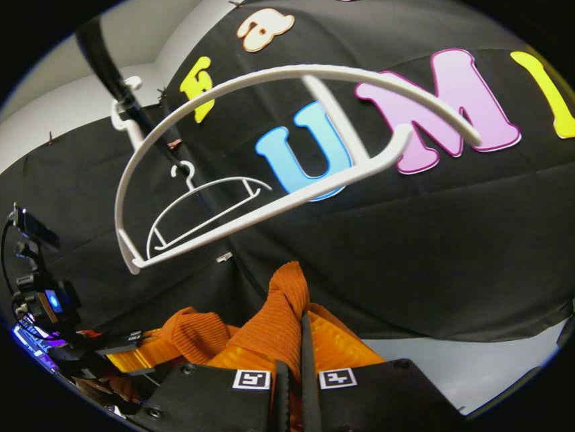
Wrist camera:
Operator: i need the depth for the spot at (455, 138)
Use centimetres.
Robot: 33.1 cm
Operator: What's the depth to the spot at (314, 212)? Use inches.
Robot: 26.9 in
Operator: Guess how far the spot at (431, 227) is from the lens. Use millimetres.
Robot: 469 mm
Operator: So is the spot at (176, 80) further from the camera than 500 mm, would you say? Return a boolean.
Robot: true
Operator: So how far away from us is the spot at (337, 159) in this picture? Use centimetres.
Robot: 54.6 cm
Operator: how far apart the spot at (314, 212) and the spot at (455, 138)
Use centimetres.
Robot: 48.8 cm
